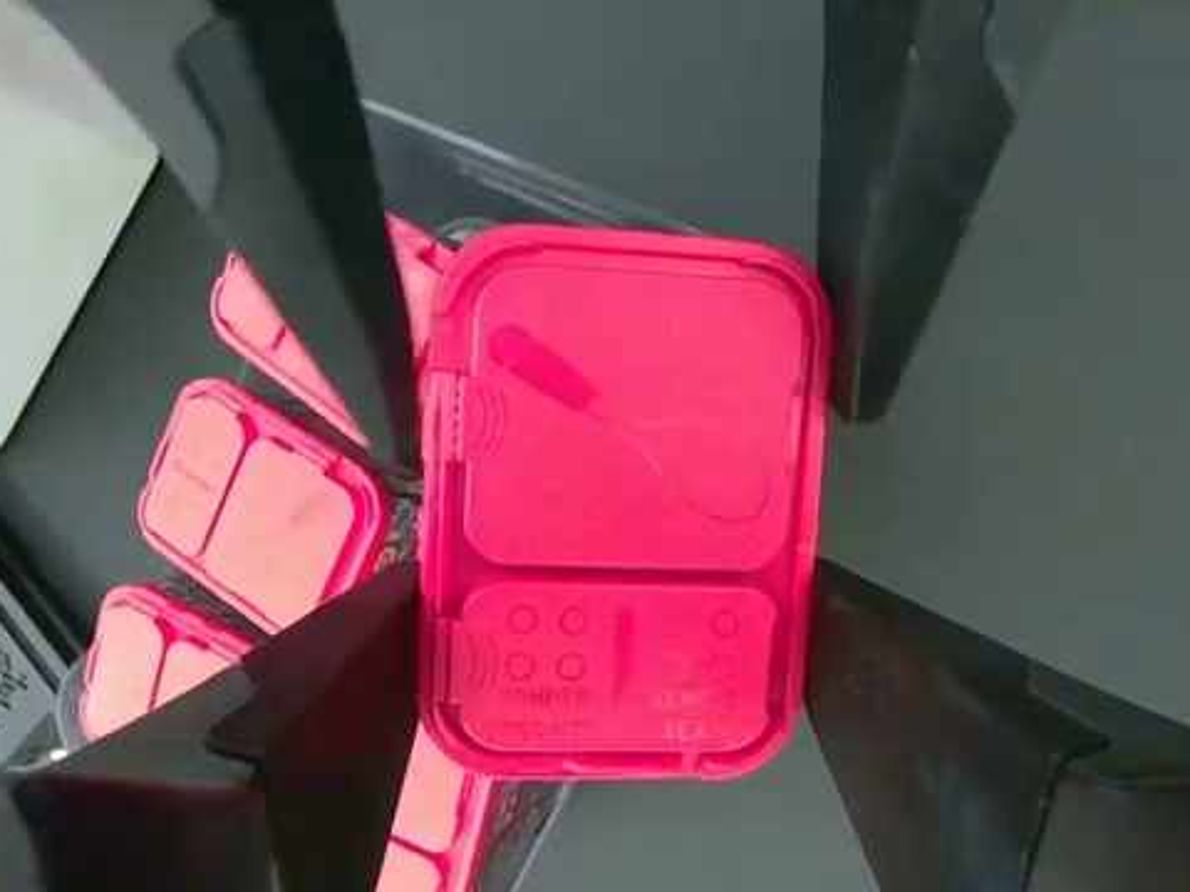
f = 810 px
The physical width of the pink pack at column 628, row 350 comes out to 4.5 cm.
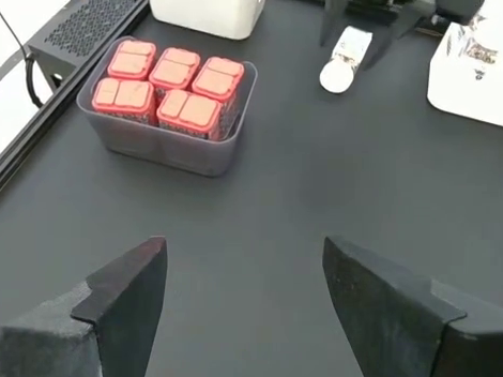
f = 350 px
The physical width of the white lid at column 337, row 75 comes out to 5.0 cm.
